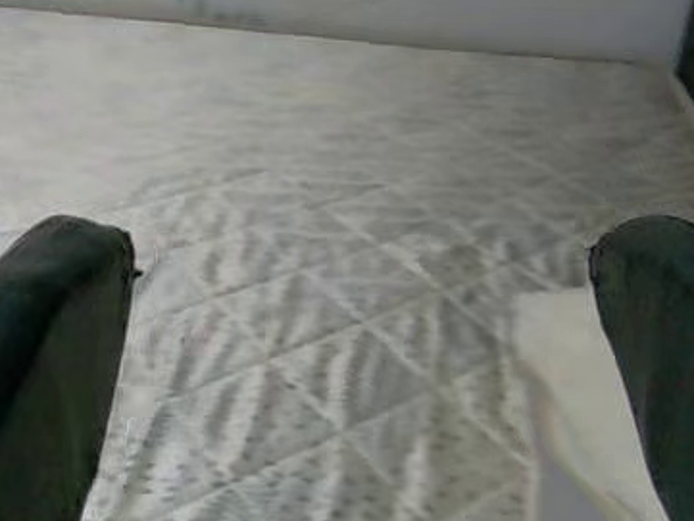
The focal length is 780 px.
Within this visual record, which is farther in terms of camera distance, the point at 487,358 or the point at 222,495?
the point at 487,358

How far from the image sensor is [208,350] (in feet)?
2.169

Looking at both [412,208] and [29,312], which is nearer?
[29,312]

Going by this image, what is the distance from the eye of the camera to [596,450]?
0.453 meters

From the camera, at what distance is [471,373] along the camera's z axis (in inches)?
25.99

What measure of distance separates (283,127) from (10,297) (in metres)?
0.947

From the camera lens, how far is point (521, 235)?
82.7 centimetres

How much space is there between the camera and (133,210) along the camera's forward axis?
0.826 m

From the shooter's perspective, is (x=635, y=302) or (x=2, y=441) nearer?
(x=2, y=441)

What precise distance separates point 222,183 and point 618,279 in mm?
803

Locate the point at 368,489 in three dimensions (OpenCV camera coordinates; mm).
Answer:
(14, 157, 561)

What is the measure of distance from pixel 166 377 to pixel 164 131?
43.7cm

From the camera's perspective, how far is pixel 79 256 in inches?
3.27

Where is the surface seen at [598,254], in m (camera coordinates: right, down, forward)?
(0.034, -0.001, 0.108)

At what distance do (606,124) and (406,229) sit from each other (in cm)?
39.3

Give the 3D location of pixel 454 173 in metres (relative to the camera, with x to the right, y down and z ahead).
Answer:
(0.125, -0.103, 0.924)

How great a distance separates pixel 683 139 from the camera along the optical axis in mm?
1023

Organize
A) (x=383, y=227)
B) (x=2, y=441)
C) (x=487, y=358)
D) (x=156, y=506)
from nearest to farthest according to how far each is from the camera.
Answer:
1. (x=2, y=441)
2. (x=156, y=506)
3. (x=487, y=358)
4. (x=383, y=227)

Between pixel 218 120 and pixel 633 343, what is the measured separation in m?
0.951

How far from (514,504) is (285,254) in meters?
0.327

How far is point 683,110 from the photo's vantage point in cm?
109.4

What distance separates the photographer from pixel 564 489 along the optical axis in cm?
45.1

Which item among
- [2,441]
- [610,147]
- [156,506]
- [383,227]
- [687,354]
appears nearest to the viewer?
[2,441]
